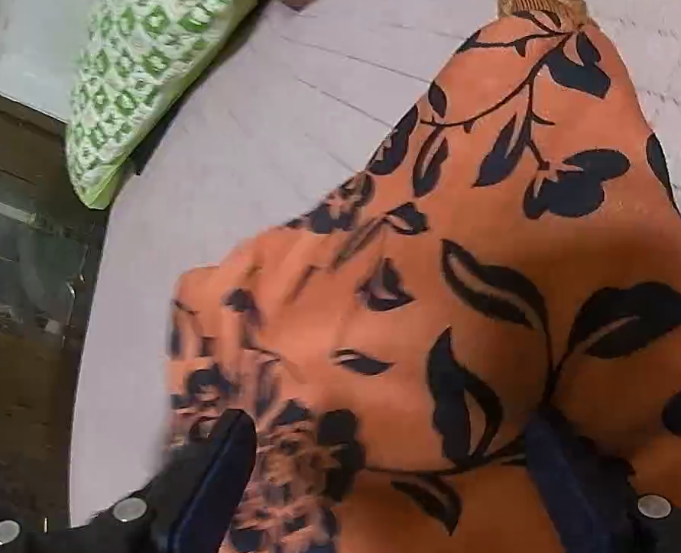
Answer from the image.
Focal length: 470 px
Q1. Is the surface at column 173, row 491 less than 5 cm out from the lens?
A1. no

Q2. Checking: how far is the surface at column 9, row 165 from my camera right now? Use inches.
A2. 38.1 in

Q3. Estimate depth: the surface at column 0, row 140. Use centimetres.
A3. 94.3 cm

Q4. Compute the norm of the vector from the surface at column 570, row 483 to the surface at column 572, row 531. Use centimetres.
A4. 1.0 cm

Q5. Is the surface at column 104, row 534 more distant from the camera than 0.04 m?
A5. yes

